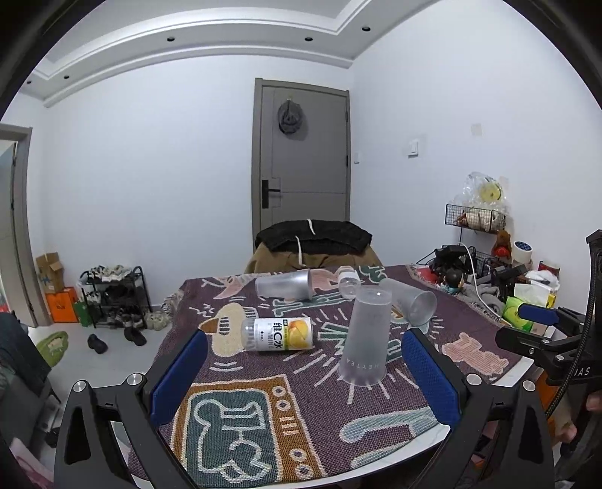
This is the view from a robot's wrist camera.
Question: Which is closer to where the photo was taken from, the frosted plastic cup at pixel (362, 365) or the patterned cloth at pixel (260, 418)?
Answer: The patterned cloth.

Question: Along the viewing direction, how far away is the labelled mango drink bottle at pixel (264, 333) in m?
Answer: About 0.392 m.

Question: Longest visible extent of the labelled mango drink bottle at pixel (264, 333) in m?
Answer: About 0.128 m.

